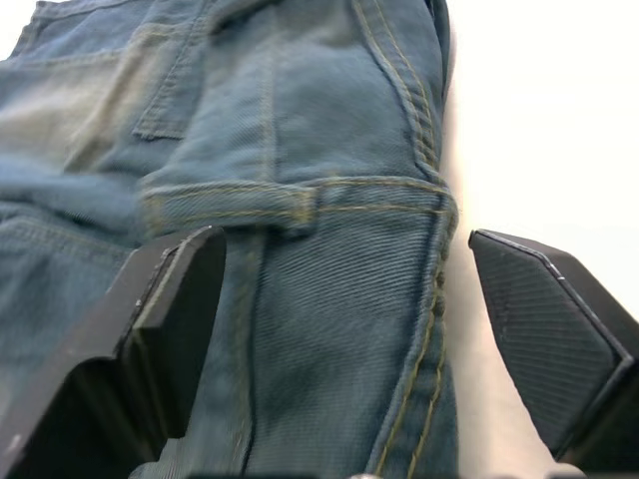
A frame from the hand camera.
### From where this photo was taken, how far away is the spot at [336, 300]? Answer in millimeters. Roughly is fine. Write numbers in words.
one hundred nine millimetres

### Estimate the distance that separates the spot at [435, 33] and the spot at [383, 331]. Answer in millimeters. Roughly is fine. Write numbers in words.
one hundred forty-one millimetres

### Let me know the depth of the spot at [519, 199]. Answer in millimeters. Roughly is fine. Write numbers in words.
one hundred thirty-one millimetres

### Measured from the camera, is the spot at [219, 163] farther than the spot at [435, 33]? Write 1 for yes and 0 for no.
0

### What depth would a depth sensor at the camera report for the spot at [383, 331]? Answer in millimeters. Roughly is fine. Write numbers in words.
one hundred three millimetres

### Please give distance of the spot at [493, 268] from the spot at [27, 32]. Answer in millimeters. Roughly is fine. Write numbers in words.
four hundred forty-nine millimetres

